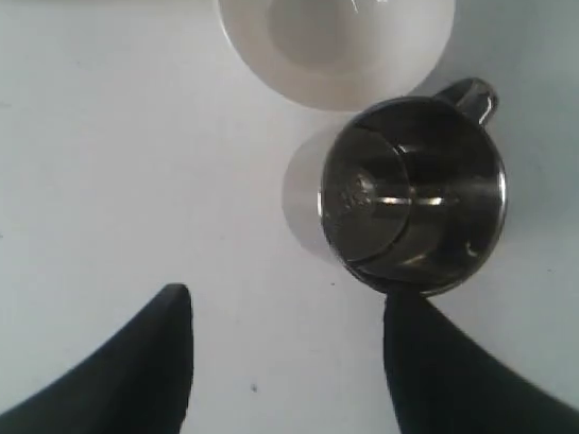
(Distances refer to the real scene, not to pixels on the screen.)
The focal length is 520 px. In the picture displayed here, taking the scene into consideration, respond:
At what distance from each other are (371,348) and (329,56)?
16.5 centimetres

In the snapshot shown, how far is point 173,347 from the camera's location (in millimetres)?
101

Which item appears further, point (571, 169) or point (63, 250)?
point (571, 169)

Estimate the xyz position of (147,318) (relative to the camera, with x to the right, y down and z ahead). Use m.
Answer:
(-0.026, 0.019, 0.099)

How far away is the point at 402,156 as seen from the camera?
11.47 inches

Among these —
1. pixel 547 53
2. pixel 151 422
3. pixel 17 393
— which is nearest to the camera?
pixel 151 422

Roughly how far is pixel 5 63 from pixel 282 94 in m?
0.139

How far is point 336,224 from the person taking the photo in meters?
0.287

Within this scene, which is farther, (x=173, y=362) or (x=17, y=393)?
(x=17, y=393)

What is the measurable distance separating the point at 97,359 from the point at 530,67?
0.314 metres

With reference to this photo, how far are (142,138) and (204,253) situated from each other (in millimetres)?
68

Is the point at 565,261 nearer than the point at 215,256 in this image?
No

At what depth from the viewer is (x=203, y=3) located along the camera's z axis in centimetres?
27.4

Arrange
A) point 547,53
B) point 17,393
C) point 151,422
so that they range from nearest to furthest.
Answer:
point 151,422 → point 17,393 → point 547,53

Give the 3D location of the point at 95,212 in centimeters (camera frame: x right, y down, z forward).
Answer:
(-9.8, -0.2, 26.3)

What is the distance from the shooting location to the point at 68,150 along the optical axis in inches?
10.25

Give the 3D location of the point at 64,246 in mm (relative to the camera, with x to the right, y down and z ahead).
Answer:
(-111, 15, 260)

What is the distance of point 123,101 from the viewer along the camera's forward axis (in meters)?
0.266

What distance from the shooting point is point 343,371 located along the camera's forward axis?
29.4cm

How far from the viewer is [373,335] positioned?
0.979ft

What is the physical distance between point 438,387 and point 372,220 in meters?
0.207

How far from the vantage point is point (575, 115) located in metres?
0.327

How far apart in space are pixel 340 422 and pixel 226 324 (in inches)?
3.26
